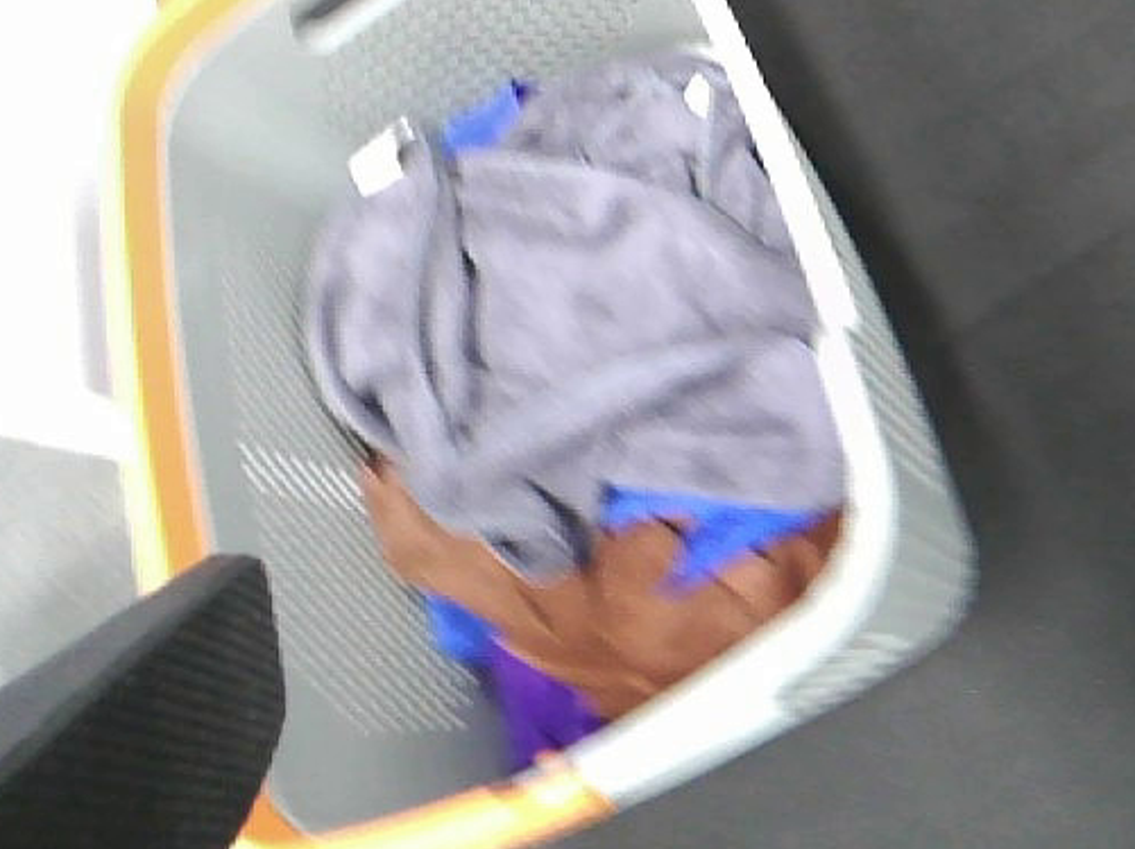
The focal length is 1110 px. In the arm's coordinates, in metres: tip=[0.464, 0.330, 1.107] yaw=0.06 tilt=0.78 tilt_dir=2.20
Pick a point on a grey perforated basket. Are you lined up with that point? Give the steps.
Grey perforated basket: pixel (880, 492)
Going straight down, the gripper lands at: (1130, 638)
Error right in the image ≈ -0.036 m
Error up in the image ≈ 0.035 m
Image right, in the arm's axes = (cos(yaw), sin(yaw)) = (cos(0.06), sin(0.06)) = (0.998, 0.060)
Image up, in the arm's axes = (-sin(yaw), cos(yaw)) = (-0.060, 0.998)
Move = error right × image right + error up × image up = -0.036 × (0.998, 0.060) + 0.035 × (-0.060, 0.998) = (-0.038, 0.033) m
Goal = tip + move = (0.464, 0.330) + (-0.038, 0.033) = (0.426, 0.363) m
Distance to move = √((-0.038)² + 0.033²) = 0.050 m
Lined up (within 0.02 m)? 0.050 ≥ 0.02, so no
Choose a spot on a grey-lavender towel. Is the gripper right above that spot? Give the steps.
Grey-lavender towel: pixel (578, 315)
Going straight down, the gripper lands at: (1130, 638)
Error right in the image ≈ -0.224 m
Error up in the image ≈ 0.143 m
Image right, in the arm's axes = (cos(yaw), sin(yaw)) = (cos(0.06), sin(0.06)) = (0.998, 0.060)
Image up, in the arm's axes = (-sin(yaw), cos(yaw)) = (-0.060, 0.998)
Move = error right × image right + error up × image up = -0.224 × (0.998, 0.060) + 0.143 × (-0.060, 0.998) = (-0.232, 0.129) m
Goal = tip + move = (0.464, 0.330) + (-0.232, 0.129) = (0.232, 0.459) m
Distance to move = √((-0.232)² + 0.129²) = 0.265 m
Lined up (within 0.02 m)? 0.265 ≥ 0.02, so no
